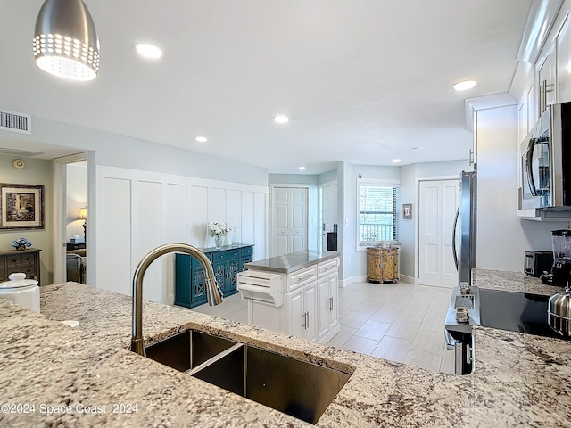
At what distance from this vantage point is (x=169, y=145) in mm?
4621

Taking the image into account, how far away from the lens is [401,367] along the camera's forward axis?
885mm

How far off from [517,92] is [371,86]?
1.15 metres

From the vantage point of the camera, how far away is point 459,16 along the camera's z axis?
1.58 metres

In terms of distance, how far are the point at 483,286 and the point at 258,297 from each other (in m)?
1.81

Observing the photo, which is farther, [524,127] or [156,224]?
[156,224]

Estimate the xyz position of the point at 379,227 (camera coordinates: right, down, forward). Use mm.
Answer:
(2004, 294, 6578)

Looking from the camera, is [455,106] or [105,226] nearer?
[455,106]

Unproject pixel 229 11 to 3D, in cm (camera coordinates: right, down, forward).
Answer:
(-28, -101, 154)

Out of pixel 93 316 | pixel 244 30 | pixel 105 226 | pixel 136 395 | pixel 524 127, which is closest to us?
pixel 136 395

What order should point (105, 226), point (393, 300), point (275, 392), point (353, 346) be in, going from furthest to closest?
point (393, 300), point (105, 226), point (353, 346), point (275, 392)

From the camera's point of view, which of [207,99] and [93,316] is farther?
[207,99]

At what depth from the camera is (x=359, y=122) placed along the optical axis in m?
3.42

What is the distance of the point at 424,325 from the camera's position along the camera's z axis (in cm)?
385

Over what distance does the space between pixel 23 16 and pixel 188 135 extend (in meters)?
2.40

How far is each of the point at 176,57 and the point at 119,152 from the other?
250 centimetres

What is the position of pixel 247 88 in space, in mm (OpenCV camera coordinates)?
(-305, -1010, 2488)

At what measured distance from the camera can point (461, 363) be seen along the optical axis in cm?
157

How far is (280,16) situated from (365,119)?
6.31 feet

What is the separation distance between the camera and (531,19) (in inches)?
59.6

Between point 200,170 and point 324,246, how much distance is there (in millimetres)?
4002

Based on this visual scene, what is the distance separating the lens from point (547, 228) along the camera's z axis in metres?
2.50

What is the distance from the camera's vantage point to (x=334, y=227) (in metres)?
7.53
